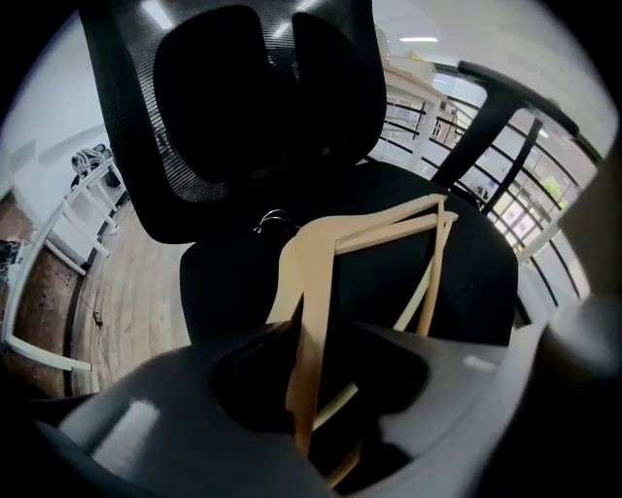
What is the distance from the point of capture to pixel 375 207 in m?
0.219

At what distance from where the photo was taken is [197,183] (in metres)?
0.145

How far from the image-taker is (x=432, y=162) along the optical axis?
888mm

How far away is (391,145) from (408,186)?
1415 mm

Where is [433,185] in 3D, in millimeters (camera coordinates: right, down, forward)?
(252, -137, 253)

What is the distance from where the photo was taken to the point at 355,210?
0.708 ft

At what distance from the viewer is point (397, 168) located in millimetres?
288

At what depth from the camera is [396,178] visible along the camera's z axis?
0.265 metres

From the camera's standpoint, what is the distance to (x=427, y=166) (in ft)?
3.224

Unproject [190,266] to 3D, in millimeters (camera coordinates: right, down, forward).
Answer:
(-162, 24, 151)

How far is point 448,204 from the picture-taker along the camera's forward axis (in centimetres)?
22.3

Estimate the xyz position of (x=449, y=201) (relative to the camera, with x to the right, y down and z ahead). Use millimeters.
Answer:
(265, -94, 227)

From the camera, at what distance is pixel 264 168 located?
205 mm
